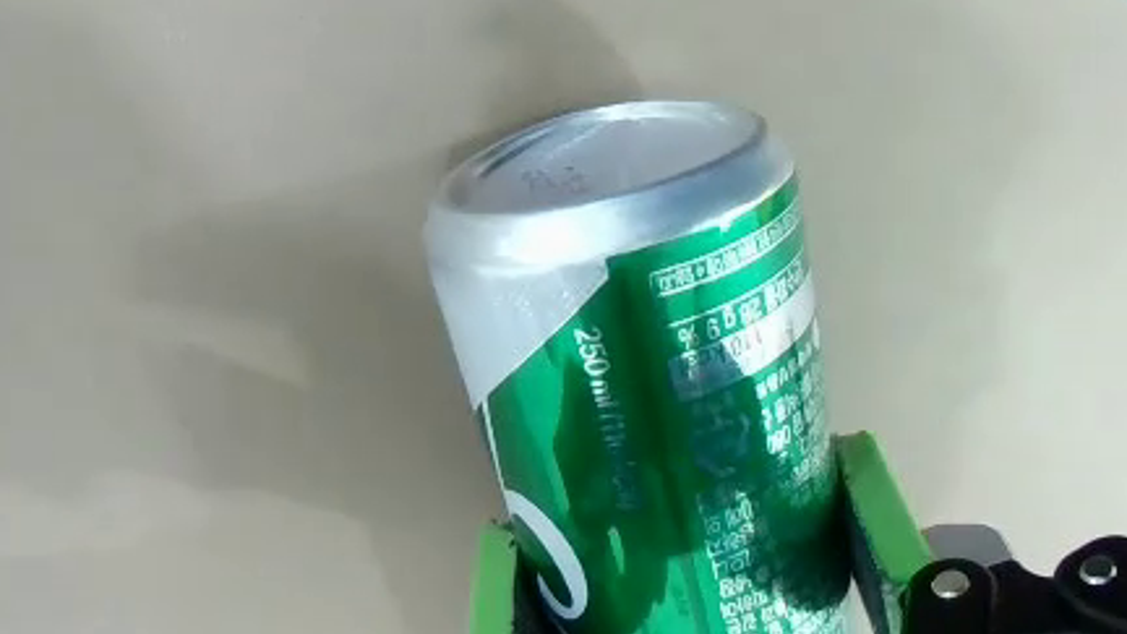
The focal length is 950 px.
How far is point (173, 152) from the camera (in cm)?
12.8
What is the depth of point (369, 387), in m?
0.150
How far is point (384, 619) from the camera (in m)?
0.167
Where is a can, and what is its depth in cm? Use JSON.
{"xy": [616, 251], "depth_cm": 10.6}
